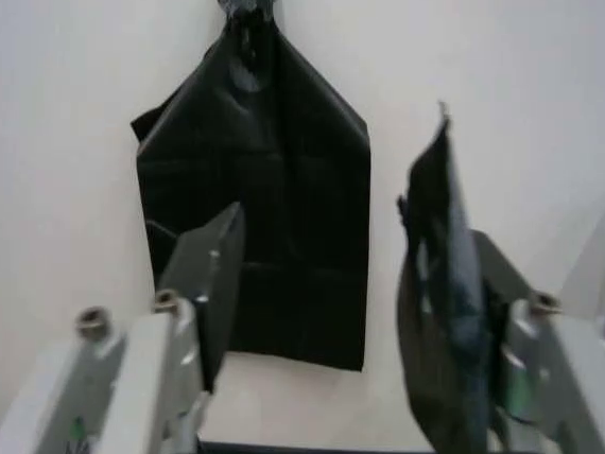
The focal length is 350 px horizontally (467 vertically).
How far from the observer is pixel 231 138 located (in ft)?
1.449

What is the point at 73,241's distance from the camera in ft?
1.691

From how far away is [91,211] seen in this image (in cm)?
50.2

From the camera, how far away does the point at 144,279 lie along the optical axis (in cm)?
53.1

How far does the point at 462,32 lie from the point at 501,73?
0.065m

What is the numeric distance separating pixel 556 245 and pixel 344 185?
31.5 cm

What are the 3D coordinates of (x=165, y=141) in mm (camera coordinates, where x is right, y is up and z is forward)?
(-181, 84, 440)

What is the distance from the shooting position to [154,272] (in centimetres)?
47.9

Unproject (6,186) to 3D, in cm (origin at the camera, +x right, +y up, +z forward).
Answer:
(-44.9, 4.7, 49.4)

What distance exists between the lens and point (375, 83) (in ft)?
1.447

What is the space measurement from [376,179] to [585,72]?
26.9cm

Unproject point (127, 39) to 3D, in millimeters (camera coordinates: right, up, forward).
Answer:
(-231, 186, 437)

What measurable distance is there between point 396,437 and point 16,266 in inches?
26.12

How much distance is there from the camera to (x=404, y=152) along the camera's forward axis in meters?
0.463

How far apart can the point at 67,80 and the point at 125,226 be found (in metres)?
0.170

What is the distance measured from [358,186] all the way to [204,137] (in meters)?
0.205

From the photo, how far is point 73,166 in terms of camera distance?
1.586 feet

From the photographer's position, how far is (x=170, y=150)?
44.3 centimetres
